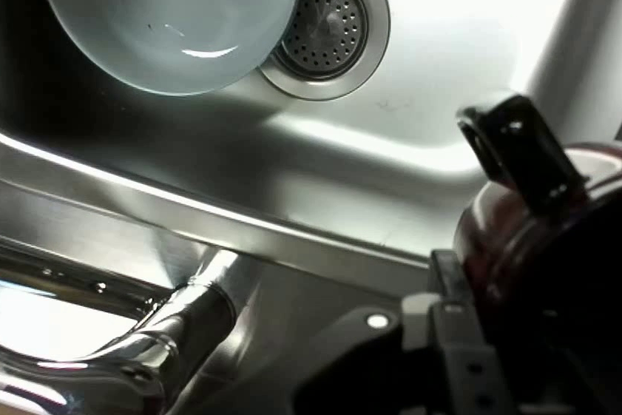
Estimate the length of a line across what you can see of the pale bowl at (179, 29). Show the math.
Actual size ≈ 15.3 cm
Edge pixels: (66, 32), (283, 32)
Apparent size = 283 − 66 = 217 px
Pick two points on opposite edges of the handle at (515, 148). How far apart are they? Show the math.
Actual size ≈ 3.2 cm
Edge pixels: (488, 108), (560, 213)
Apparent size = √((560 − 488)² + (213 − 108)²) = 127 px
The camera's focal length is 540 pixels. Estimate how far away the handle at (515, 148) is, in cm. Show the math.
Depth = focal length × actual size / apparent size = 540 × 3.2 / 127 = 13.6 cm
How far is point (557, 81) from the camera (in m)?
0.416
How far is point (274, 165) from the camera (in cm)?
45.9
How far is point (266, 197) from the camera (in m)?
0.448
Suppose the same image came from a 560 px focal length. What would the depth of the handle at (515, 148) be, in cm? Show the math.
Depth = focal length × actual size / apparent size = 560 × 3.2 / 127 = 14.1 cm
